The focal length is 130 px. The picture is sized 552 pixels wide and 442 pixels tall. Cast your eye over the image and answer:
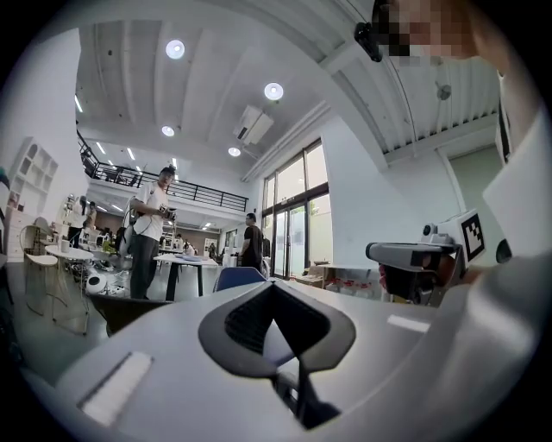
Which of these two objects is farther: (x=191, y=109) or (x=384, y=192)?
(x=191, y=109)

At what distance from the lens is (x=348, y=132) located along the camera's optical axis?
262.7 cm

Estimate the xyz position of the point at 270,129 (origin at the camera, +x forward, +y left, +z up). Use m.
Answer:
(4.585, 0.079, 3.531)

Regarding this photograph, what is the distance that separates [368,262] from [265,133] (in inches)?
215.18

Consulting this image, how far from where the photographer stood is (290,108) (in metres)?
3.720

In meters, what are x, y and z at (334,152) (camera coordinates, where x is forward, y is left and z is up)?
(2.961, -1.592, 1.688)

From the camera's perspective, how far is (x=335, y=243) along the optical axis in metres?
2.613

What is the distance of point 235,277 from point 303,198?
3562 mm

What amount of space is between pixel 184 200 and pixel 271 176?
4060 millimetres

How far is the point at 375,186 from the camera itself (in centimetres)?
206.7

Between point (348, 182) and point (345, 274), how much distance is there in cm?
190.5

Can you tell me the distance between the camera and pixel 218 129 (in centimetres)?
479.2

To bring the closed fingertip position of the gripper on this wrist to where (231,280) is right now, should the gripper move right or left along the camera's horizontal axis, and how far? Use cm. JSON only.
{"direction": "left", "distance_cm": 26.9}

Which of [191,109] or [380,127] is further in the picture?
[191,109]

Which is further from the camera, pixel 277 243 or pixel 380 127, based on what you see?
pixel 277 243

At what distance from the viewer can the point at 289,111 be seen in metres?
3.843

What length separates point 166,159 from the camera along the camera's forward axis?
5.281 meters

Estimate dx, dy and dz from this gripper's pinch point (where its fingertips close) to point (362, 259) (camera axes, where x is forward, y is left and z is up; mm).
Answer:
(1969, -1673, -724)

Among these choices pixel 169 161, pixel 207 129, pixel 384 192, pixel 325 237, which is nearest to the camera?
pixel 384 192

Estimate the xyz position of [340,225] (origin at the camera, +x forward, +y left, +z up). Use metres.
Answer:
(2.591, -1.450, -0.171)

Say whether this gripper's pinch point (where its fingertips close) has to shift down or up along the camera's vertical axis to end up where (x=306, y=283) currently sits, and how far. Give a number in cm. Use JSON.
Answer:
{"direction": "down", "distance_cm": 107.4}

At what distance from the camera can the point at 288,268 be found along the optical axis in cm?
405.6

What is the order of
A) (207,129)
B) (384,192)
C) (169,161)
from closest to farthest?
(384,192) < (207,129) < (169,161)

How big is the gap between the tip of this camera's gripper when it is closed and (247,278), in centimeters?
85.2

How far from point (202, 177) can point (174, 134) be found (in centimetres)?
252.6

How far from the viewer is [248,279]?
85.6cm

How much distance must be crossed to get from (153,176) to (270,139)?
5.529 m
